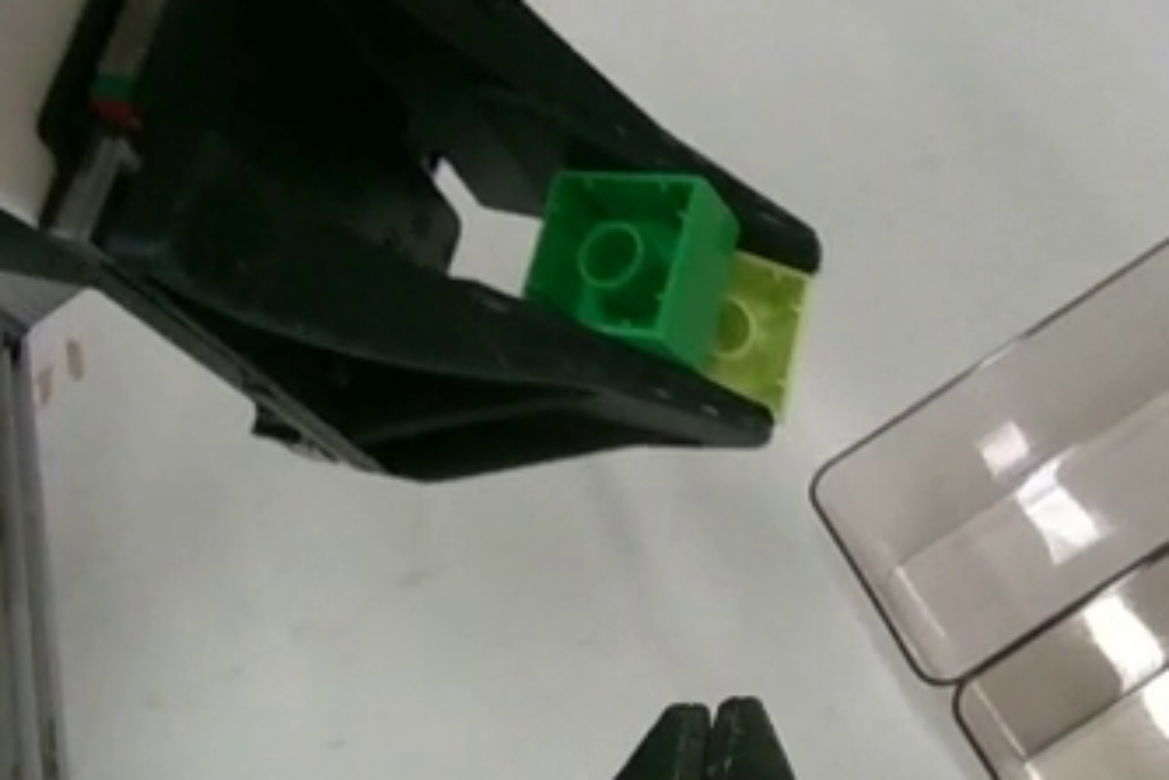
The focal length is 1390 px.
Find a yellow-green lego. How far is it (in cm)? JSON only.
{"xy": [754, 348], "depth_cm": 27.0}
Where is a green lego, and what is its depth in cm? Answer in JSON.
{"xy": [638, 246], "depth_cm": 25.3}
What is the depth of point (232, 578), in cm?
54.3
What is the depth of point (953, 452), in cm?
40.1
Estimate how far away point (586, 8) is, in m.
0.624
